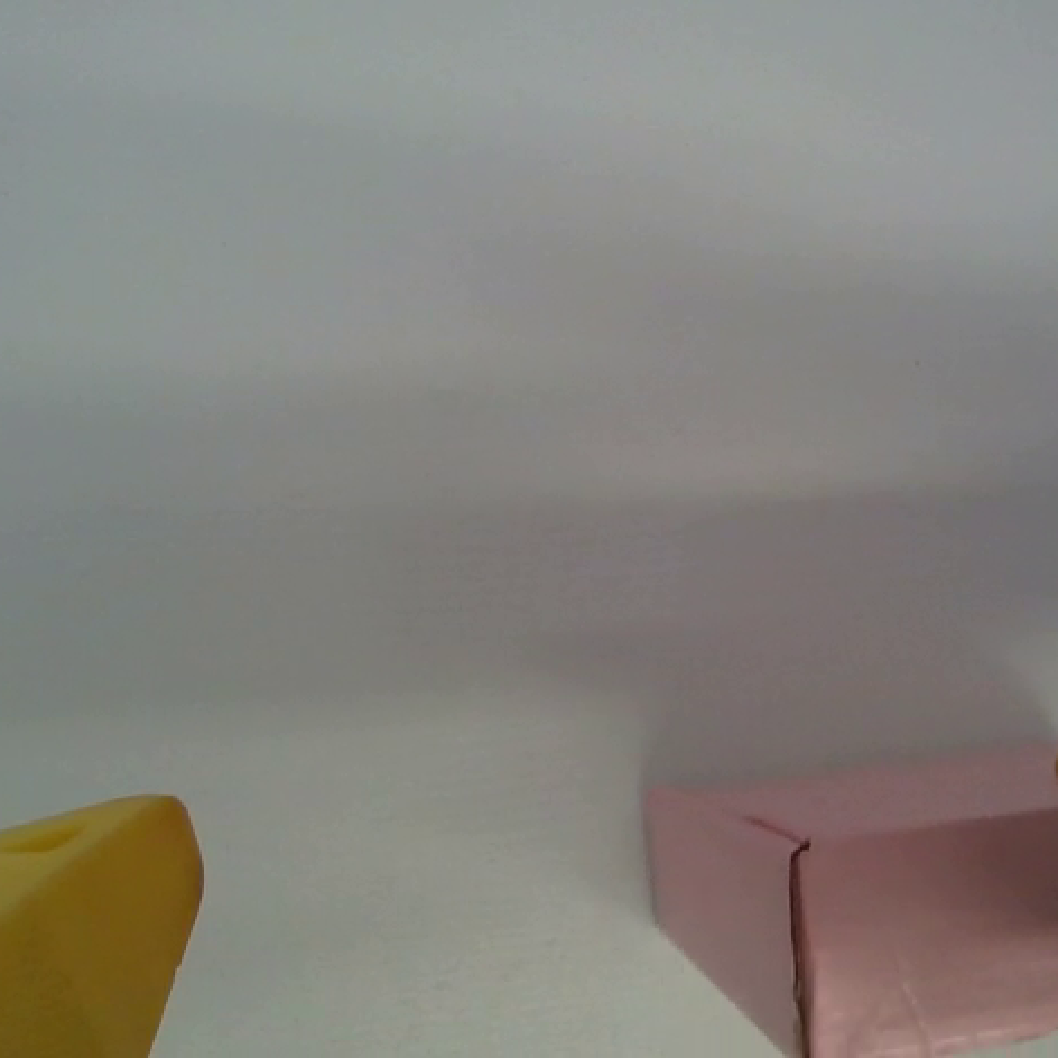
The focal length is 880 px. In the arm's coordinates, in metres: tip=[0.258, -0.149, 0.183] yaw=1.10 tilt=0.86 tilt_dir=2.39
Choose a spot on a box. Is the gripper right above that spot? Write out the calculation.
Box: at (940, 913)
Spot straight below the gripper: (476, 845)
Gap right in the picture ≈ 0.074 m
Gap up in the picture ≈ -0.012 m
Picture right, in the arm's axes = (cos(yaw), sin(yaw)) = (cos(1.10), sin(1.10)) = (0.454, 0.891)
Picture up, in the arm's axes = (-sin(yaw), cos(yaw)) = (-0.891, 0.454)
Move = gap right · picture right + gap up · picture up = 0.074 · (0.454, 0.891) + (-0.012) · (-0.891, 0.454) = (0.044, 0.060) m
Goal = tip + move = (0.258, -0.149) + (0.044, 0.060) = (0.302, -0.089) m
Distance to move = √(0.044² + 0.060²) = 0.074 m
Lined up (within 0.02 m)? 0.074 ≥ 0.02, so no
